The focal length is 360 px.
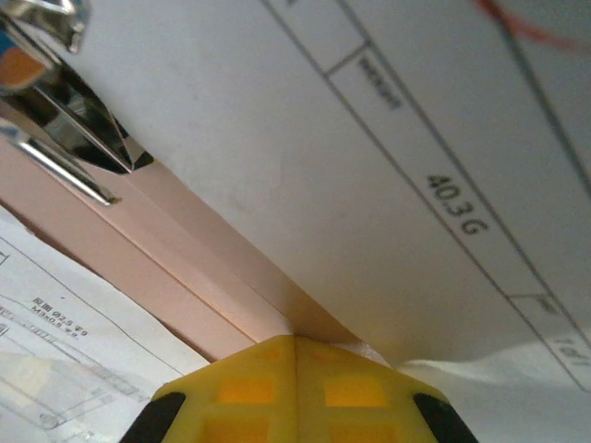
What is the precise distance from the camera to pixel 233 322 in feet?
0.34

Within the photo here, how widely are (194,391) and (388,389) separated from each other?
34 mm

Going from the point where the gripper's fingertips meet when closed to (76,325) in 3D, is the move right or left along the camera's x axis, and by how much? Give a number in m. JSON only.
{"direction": "left", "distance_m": 0.071}

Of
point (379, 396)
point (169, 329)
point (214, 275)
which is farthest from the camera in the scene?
point (169, 329)

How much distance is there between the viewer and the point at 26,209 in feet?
0.30

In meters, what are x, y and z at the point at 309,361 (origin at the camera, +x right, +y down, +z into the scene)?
(0.003, 0.029, 0.075)

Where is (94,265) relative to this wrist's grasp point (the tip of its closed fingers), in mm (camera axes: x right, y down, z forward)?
(-57, -21, 6)

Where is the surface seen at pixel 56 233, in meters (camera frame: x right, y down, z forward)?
(-0.062, 0.003, 0.094)

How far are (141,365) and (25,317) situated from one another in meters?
0.04

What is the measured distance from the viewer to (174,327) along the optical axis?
11.1 centimetres

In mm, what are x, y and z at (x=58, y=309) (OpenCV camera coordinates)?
(-73, 27, 112)

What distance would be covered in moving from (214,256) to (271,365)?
26 millimetres

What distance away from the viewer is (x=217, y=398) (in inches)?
2.55

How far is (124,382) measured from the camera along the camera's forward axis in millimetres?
132

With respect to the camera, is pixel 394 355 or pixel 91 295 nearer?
pixel 394 355

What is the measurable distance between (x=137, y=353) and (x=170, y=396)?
68 mm

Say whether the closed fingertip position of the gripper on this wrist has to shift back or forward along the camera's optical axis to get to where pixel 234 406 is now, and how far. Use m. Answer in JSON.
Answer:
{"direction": "back", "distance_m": 0.034}

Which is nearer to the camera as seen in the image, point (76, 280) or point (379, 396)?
point (379, 396)

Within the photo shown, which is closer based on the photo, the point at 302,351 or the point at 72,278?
the point at 302,351

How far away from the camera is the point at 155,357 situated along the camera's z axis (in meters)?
0.12

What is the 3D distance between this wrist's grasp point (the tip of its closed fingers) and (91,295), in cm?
6.4

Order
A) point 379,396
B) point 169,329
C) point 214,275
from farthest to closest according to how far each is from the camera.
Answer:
point 169,329 > point 214,275 > point 379,396

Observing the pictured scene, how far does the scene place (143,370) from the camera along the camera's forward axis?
0.417 ft

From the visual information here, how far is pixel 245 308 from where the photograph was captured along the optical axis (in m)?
0.09

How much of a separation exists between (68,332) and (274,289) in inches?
3.21

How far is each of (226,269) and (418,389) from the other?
46mm

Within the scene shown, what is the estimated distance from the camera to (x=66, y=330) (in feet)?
0.39
